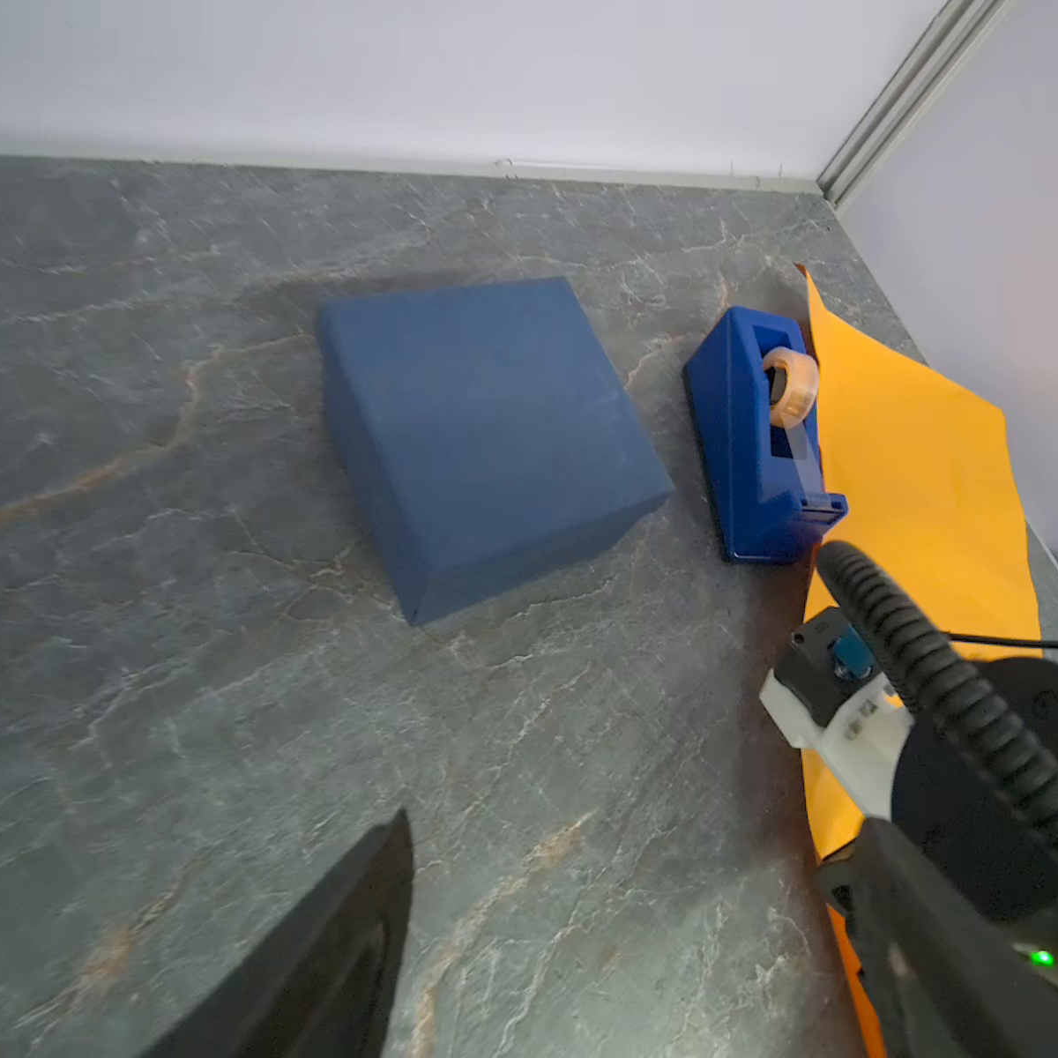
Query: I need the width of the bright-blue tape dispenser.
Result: 3.0 inches
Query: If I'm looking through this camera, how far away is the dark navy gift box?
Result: 10.6 inches
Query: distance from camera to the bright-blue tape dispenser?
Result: 14.8 inches
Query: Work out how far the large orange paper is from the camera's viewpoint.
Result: 21.0 inches
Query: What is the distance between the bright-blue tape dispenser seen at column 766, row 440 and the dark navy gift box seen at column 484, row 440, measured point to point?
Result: 7.4 inches
